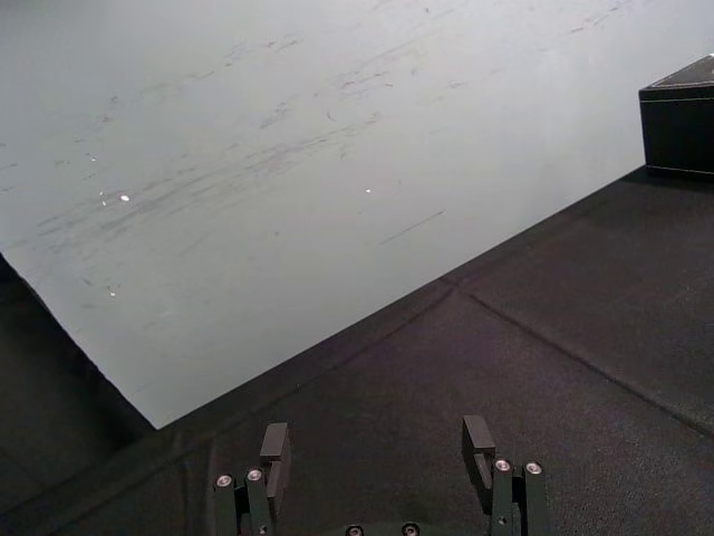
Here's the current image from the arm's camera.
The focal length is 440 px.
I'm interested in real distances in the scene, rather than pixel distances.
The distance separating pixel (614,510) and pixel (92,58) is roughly 70.4 cm.
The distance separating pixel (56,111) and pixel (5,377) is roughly 33.8 cm.
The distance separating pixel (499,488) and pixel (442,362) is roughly 28.7 cm.
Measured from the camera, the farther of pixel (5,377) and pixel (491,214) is pixel (491,214).
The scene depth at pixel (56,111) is 56.5 cm.
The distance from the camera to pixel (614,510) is 23.4 cm.
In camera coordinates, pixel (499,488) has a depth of 13.3 cm.
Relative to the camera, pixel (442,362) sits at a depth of 41.7 cm.
